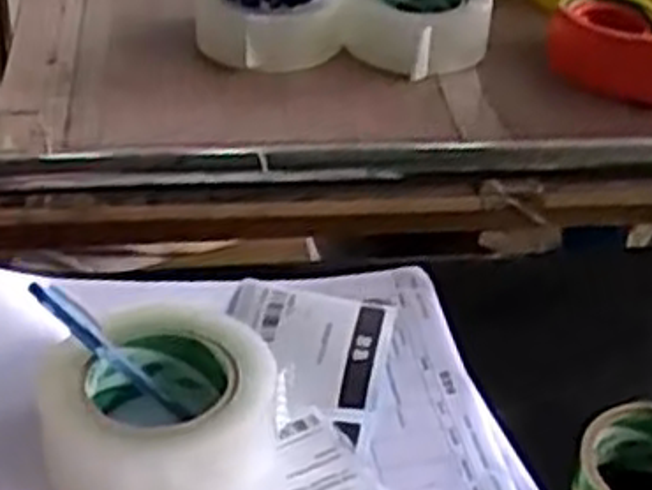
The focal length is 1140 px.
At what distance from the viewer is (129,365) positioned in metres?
0.640

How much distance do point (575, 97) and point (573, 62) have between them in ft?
0.098

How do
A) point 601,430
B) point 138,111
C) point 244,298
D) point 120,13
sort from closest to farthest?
1. point 601,430
2. point 244,298
3. point 138,111
4. point 120,13

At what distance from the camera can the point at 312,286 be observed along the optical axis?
74.3 cm

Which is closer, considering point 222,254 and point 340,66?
point 222,254

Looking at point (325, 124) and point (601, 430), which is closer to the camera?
point (601, 430)

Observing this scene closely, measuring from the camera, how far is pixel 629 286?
756 millimetres

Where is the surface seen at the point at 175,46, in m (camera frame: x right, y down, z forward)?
(-0.129, -0.170, 0.976)

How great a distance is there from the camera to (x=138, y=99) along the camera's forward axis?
87.8cm

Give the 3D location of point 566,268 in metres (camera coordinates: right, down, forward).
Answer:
(0.169, 0.017, 0.797)

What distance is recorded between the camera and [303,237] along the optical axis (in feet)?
2.683

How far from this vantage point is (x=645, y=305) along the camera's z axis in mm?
727

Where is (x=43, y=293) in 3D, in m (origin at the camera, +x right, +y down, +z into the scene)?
(-0.153, 0.026, 0.625)

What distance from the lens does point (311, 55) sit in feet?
3.162

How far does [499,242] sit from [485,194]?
43 millimetres

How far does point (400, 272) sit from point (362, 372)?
101 mm

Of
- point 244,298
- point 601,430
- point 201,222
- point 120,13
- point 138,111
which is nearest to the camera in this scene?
point 601,430

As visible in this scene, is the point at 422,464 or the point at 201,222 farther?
the point at 201,222

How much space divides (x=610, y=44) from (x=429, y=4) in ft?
0.542

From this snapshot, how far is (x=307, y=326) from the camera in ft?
2.317

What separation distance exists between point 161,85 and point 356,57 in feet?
0.563

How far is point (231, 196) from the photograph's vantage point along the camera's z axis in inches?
30.12
